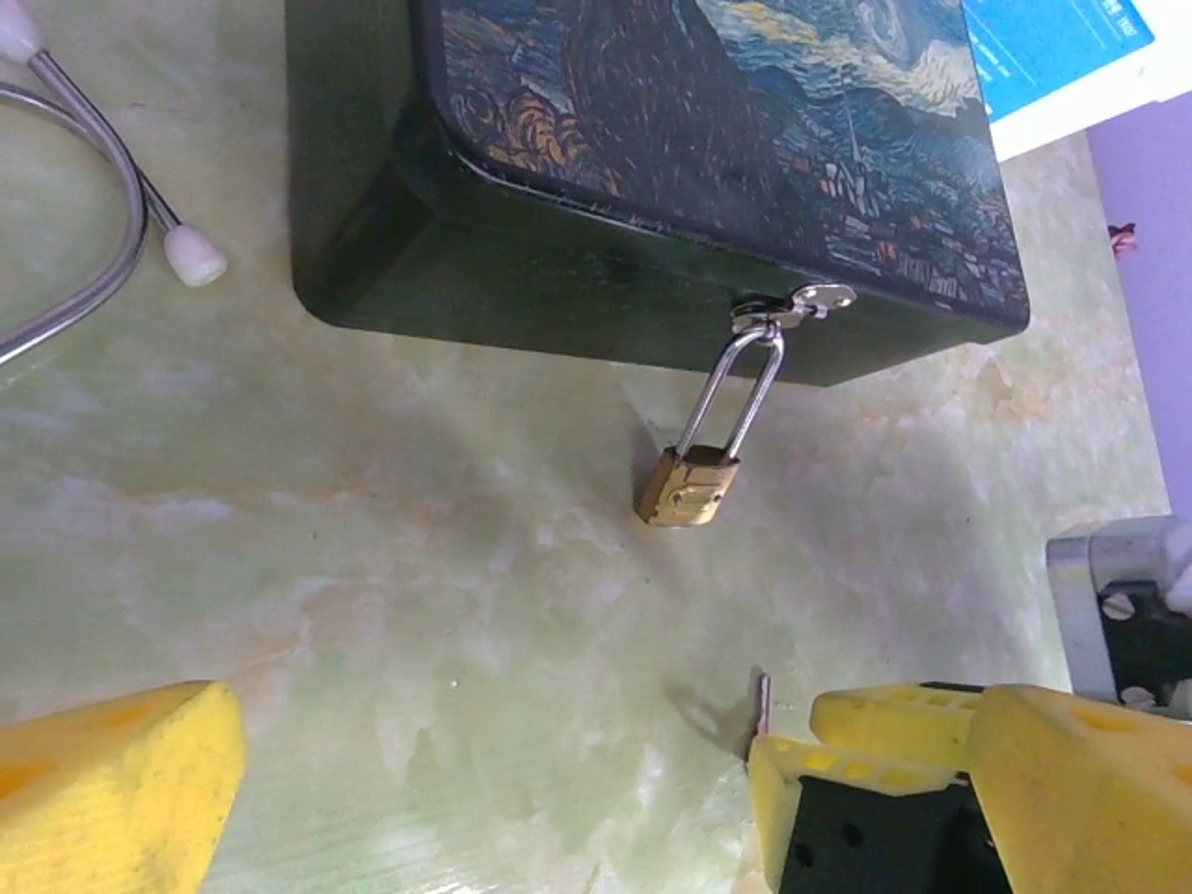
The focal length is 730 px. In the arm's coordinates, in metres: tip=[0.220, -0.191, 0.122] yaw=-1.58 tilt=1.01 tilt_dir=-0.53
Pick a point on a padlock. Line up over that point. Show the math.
Padlock: at (690, 488)
Where the gripper would land: (329, 674)
Gap right in the picture ≈ 0.101 m
Gap up in the picture ≈ 0.059 m
Picture right, in the arm's axes = (cos(yaw), sin(yaw)) = (cos(-1.58), sin(-1.58)) = (-0.009, -1.000)
Picture up, in the arm's axes = (-sin(yaw), cos(yaw)) = (1.000, -0.009)
Move = gap right · picture right + gap up · picture up = 0.101 · (-0.009, -1.000) + 0.059 · (1.000, -0.009) = (0.058, -0.102) m
New position = tip + move = (0.220, -0.191) + (0.058, -0.102) = (0.278, -0.293) m
Distance to move = √(0.058² + (-0.102)²) = 0.117 m
Lined up to begin with (within 0.02 m)? 0.117 ≥ 0.02, so no
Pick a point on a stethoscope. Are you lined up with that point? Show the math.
Stethoscope: at (135, 209)
Where the gripper would land: (329, 674)
Gap right in the picture ≈ -0.060 m
Gap up in the picture ≈ 0.100 m
Picture right, in the arm's axes = (cos(yaw), sin(yaw)) = (cos(-1.58), sin(-1.58)) = (-0.009, -1.000)
Picture up, in the arm's axes = (-sin(yaw), cos(yaw)) = (1.000, -0.009)
Move = gap right · picture right + gap up · picture up = -0.060 · (-0.009, -1.000) + 0.100 · (1.000, -0.009) = (0.101, 0.059) m
New position = tip + move = (0.220, -0.191) + (0.101, 0.059) = (0.321, -0.132) m
Distance to move = √(0.101² + 0.059²) = 0.117 m
Lined up (within 0.02 m)? 0.117 ≥ 0.02, so no
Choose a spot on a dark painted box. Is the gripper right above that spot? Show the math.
Dark painted box: at (708, 112)
Where the gripper would land: (329, 674)
Gap right in the picture ≈ 0.045 m
Gap up in the picture ≈ 0.129 m
Picture right, in the arm's axes = (cos(yaw), sin(yaw)) = (cos(-1.58), sin(-1.58)) = (-0.009, -1.000)
Picture up, in the arm's axes = (-sin(yaw), cos(yaw)) = (1.000, -0.009)
Move = gap right · picture right + gap up · picture up = 0.045 · (-0.009, -1.000) + 0.129 · (1.000, -0.009) = (0.129, -0.046) m
New position = tip + move = (0.220, -0.191) + (0.129, -0.046) = (0.349, -0.237) m
Distance to move = √(0.129² + (-0.046)²) = 0.137 m
Lined up (within 0.02 m)? 0.137 ≥ 0.02, so no
